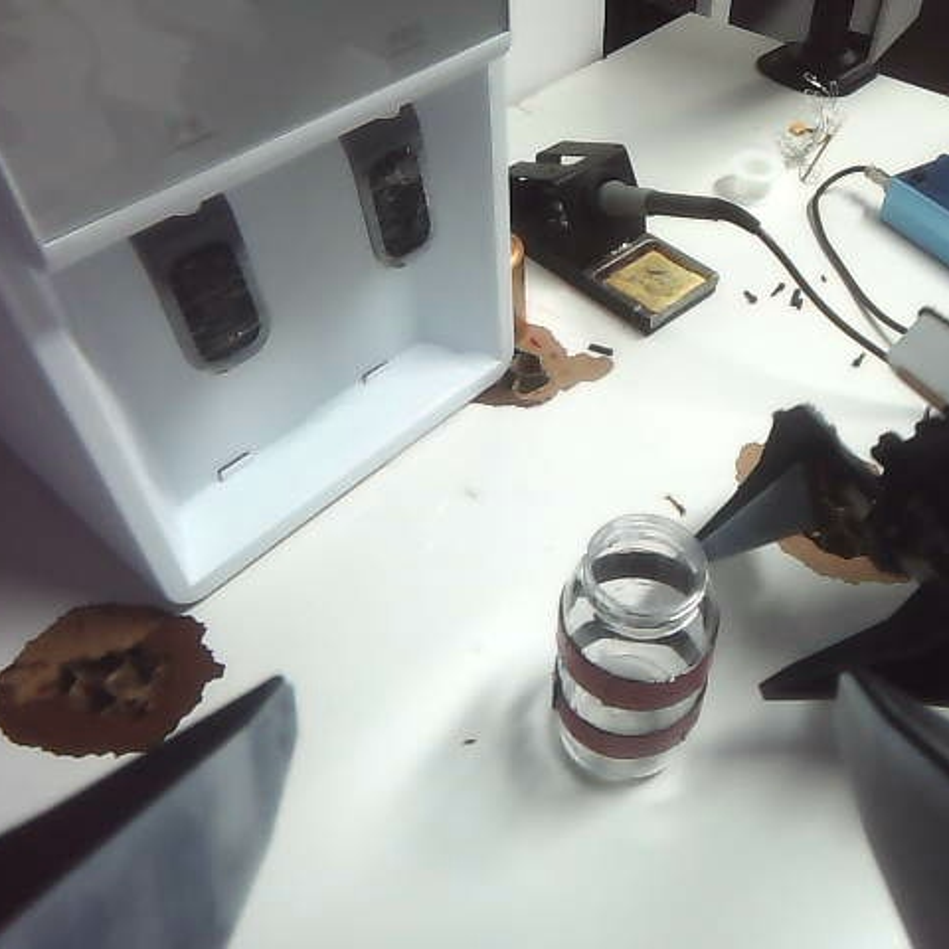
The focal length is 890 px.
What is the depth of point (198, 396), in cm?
43.3
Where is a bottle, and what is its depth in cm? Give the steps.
Pixel: (637, 623)
Endpoints: (558, 632), (709, 664)
Apparent size = √((709 - 558)² + (664 - 632)²) = 154 px
Physical size ≈ 5.6 cm
Depth = focal length × physical size / apparent size = 890 × 5.6 / 154 = 32.4 cm
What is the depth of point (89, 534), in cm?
47.2
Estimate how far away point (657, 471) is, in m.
0.505
